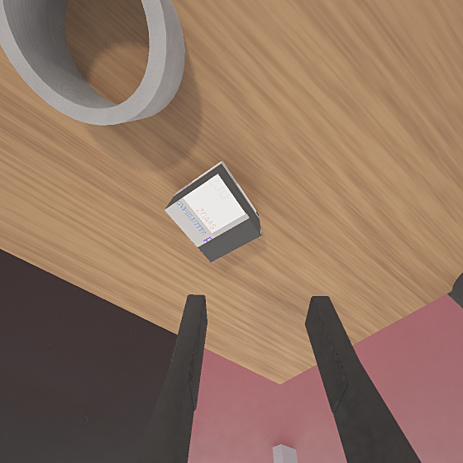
Tell me the distance between the camera and the spot at (216,204). (Unit: centimeters) Tell me briefly.
Answer:
17.7 cm, roughly.
Along the approach direction, how far is the spot at (33,73) past the fingertips, in centimeters? Tell me briefly.
Answer:
Around 8.8 cm forward.
How far does the TCP still need to travel forward to reach the level of the roll of tape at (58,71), in centimeters? Tell me briefly.
Answer:
The roll of tape: 11.0 cm.
Work out where to send the fingers, relative to themselves, to reach the box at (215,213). (Unit: centimeters) Tell me briefly.
Answer:
Should be 2.6 cm left, 0.4 cm up and 9.3 cm forward.
depth from camera for the spot at (336,117)
(Unit: centimeters) Tell me briefly.
Answer:
Roughly 18.1 cm from the viewpoint.
Up or down in the image to point at the roll of tape? Answer in a sentence.
Answer:
The answer is up.
